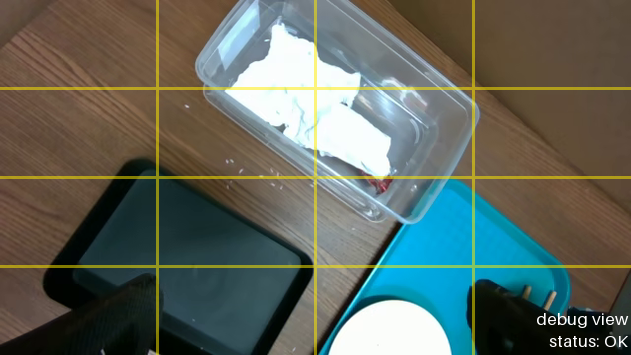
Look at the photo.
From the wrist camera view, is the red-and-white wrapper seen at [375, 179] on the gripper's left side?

no

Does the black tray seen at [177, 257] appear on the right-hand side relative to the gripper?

no

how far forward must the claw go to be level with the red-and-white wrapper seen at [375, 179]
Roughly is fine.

33 centimetres ahead.

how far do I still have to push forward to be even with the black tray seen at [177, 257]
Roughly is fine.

26 centimetres or so.

